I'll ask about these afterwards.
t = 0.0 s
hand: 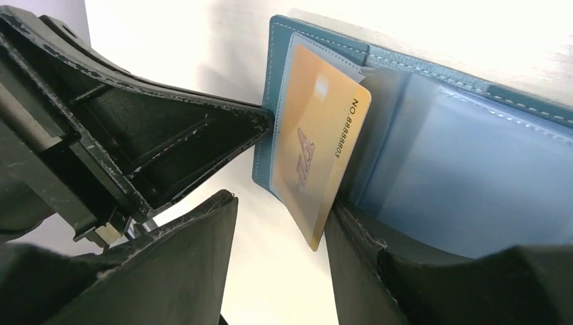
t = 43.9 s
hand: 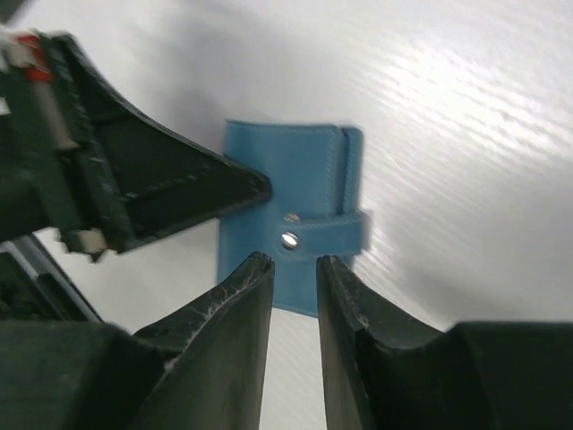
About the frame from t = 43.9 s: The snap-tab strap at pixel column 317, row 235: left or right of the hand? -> Easy: right.
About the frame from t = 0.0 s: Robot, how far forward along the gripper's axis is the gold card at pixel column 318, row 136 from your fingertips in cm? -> About 0.8 cm along the axis.
